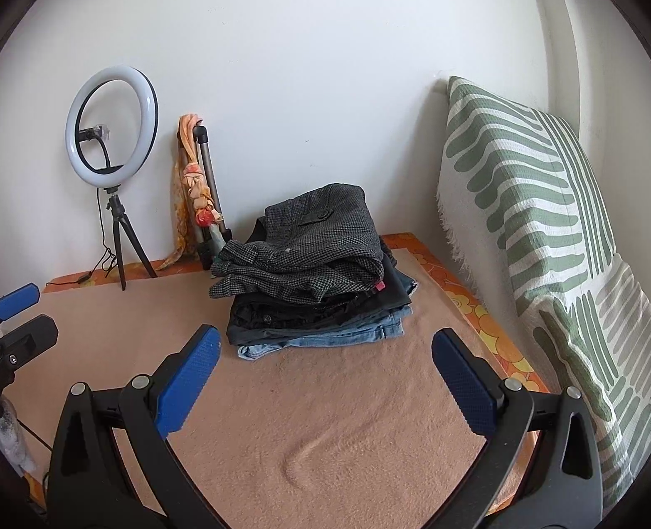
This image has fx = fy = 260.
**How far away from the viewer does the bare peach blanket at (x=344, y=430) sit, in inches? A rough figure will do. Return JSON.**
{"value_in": 10}

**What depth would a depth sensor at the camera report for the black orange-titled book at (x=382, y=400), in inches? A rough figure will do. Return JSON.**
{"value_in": null}

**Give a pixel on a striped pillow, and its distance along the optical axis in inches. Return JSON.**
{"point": [531, 193], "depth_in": 14}

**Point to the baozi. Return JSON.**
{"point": null}

